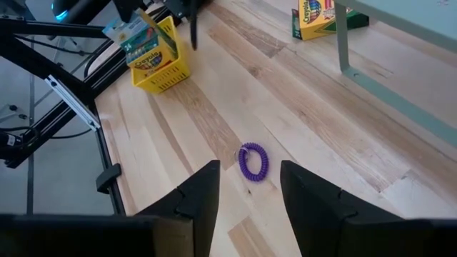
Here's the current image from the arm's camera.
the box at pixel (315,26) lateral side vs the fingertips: Right.
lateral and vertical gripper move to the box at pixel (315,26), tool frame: 5.0 inches to the right / 3.2 inches up.
